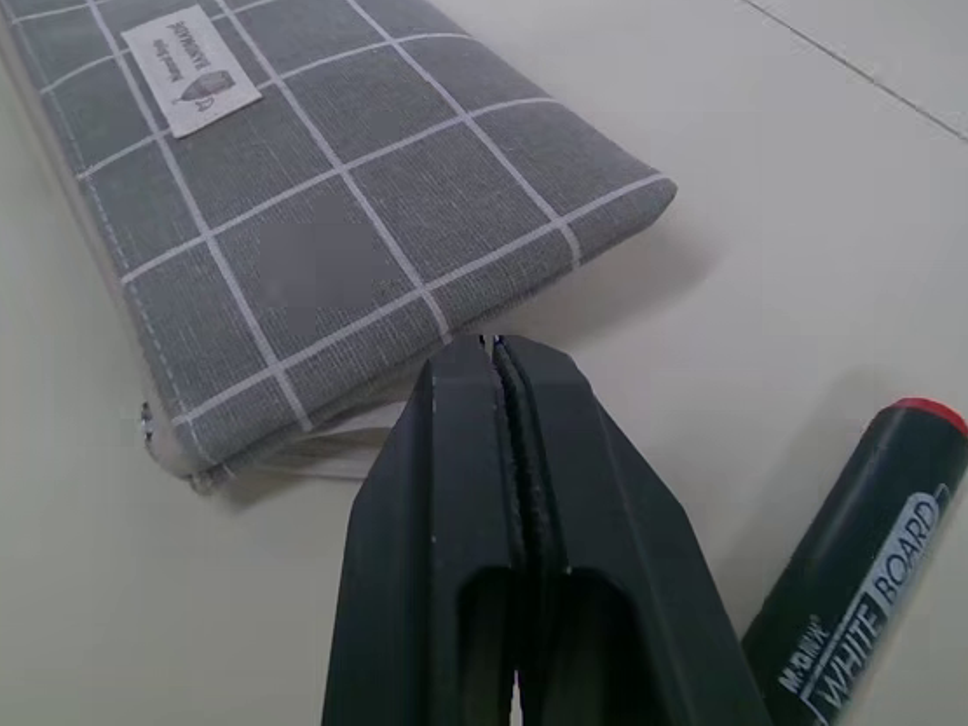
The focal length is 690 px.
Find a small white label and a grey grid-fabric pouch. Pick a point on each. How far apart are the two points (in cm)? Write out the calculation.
Small white label: at (201, 84), depth ≈ 18.5 cm
Grey grid-fabric pouch: at (293, 250), depth ≈ 15.2 cm
Gap in the image plane ≈ 5.7 cm
Depth gap = 18.5 − 15.2 = 3.3 cm
Total distance = √(gap in the image plane² + depth gap²) = √(5.7² + 3.3²) = 6.6 cm
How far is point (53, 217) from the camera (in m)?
0.172
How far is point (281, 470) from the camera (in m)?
0.135
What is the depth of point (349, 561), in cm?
6.2
